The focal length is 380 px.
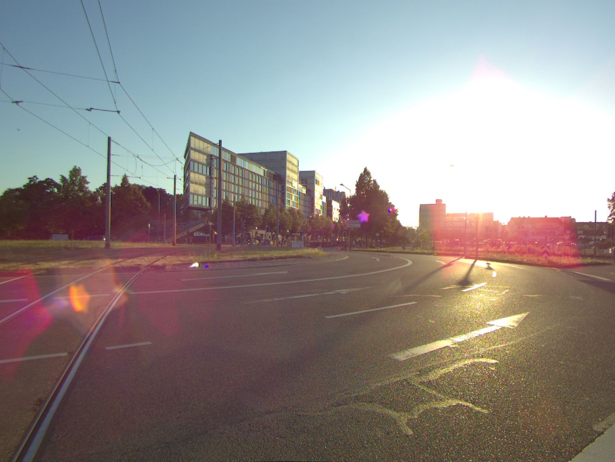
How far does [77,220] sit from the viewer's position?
64.4m

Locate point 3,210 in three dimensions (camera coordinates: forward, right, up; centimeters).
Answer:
(5809, -4804, 310)

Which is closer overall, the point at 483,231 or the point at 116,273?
the point at 116,273

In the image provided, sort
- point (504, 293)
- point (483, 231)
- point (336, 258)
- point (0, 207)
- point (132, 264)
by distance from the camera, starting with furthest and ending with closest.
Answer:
point (0, 207) → point (483, 231) → point (336, 258) → point (132, 264) → point (504, 293)

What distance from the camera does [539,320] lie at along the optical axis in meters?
7.22

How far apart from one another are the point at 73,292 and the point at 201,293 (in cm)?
285

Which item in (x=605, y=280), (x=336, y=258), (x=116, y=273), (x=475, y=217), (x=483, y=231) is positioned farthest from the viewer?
(x=483, y=231)

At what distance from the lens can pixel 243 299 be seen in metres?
8.42

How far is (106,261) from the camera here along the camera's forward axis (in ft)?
50.5

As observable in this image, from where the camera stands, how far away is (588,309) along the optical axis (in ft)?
28.4

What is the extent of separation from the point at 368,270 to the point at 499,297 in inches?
253

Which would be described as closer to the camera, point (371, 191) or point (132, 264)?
point (132, 264)

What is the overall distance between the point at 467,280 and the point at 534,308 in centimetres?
501

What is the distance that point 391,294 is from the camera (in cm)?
969

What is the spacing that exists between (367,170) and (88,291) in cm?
6936

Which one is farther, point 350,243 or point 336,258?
point 350,243

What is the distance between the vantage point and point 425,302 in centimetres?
886

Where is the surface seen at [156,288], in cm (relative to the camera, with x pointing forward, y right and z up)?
(941, -381, -140)

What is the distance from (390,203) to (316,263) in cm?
5726

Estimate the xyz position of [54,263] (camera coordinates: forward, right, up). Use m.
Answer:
(14.17, -9.71, -1.20)

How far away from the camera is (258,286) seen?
10285 millimetres

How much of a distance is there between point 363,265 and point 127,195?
2433 inches

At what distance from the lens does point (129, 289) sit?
9022 mm
